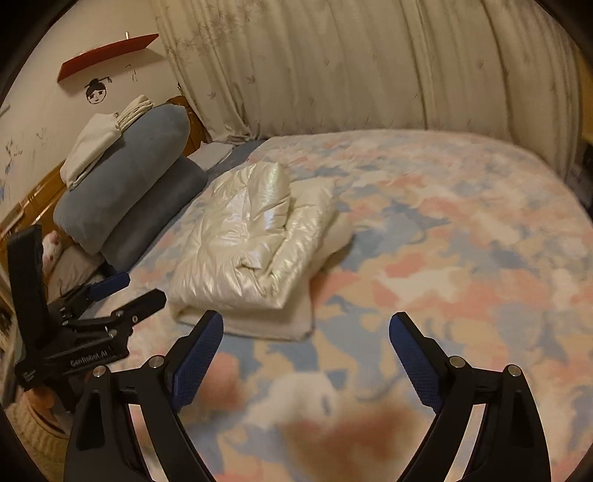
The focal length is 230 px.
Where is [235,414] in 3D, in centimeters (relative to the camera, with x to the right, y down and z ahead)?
(-13.4, 33.0, 35.5)

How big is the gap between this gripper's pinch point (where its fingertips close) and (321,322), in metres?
0.368

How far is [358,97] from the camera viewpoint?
1.201 m

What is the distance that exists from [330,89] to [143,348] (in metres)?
1.665

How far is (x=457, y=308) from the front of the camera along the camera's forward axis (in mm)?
421

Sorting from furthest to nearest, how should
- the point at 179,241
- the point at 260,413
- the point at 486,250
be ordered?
the point at 179,241, the point at 486,250, the point at 260,413

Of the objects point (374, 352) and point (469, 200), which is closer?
point (374, 352)

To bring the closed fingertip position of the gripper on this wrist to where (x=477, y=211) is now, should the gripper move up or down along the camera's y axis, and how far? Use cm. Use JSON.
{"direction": "up", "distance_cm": 17.4}

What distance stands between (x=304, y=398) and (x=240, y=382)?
0.139 metres

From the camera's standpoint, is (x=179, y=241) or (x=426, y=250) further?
(x=179, y=241)

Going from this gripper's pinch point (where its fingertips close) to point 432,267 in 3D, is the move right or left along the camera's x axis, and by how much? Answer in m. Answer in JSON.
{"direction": "right", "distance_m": 0.334}

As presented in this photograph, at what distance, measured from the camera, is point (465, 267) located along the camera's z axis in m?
0.490

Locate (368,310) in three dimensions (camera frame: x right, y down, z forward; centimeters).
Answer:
(14.7, 13.2, 47.6)

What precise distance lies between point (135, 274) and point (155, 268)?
0.129m

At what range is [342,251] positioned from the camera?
61.6 cm

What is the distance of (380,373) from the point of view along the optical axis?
1.208ft

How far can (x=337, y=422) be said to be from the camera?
1.055ft

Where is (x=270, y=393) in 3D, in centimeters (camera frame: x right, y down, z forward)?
(-6.3, 28.3, 38.2)

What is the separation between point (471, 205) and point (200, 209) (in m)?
1.205

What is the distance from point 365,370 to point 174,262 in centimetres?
77.3

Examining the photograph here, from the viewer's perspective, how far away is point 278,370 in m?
0.413

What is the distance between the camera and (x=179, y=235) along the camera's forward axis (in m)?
0.928

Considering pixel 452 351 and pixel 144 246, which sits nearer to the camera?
pixel 452 351

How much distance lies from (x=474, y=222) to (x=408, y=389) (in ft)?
1.870

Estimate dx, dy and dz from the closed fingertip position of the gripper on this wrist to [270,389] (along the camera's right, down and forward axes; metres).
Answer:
(-0.065, 0.239, 0.260)

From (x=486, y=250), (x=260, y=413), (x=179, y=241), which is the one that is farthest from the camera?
(x=179, y=241)

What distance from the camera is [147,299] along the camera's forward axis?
0.231 m
